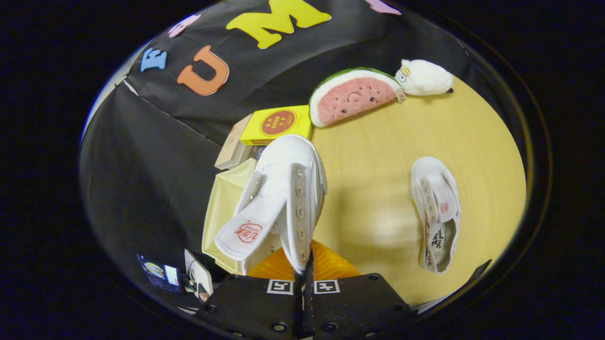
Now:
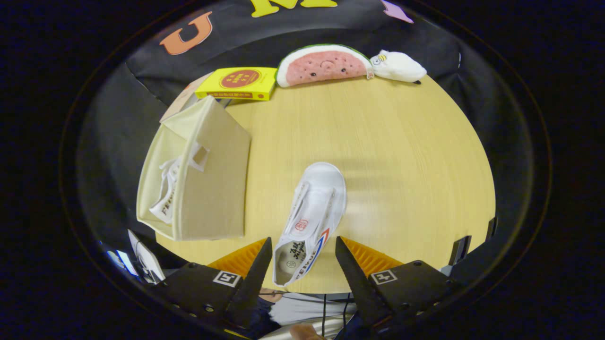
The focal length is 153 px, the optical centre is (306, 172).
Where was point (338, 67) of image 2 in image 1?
[365, 98]
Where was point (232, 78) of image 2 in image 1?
[270, 122]
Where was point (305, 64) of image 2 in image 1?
[332, 102]
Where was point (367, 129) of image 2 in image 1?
[404, 166]
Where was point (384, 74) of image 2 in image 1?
[414, 92]
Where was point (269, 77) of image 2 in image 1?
[304, 118]
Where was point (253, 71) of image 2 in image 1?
[288, 111]
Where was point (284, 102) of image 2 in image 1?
[324, 144]
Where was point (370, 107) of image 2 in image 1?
[406, 138]
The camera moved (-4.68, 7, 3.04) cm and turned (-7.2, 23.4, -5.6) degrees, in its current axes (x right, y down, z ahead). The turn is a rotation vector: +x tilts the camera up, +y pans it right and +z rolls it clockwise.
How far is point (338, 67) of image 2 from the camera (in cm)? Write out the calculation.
Match in image 1: (365, 98)
Lens distortion: too large to triangulate
Depth by eye ≈ 31.1 cm
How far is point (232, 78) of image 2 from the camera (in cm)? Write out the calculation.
Match in image 1: (270, 122)
Lens distortion: too large to triangulate
Depth by eye ≈ 34.5 cm
